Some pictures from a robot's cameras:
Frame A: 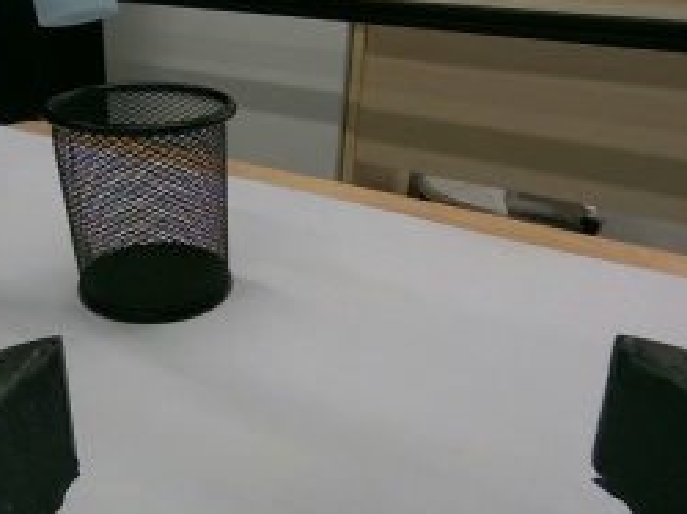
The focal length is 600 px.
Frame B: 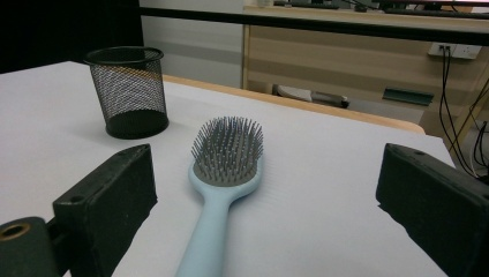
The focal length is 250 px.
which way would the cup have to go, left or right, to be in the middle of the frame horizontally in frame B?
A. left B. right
B
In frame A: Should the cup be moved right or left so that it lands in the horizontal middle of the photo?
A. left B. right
B
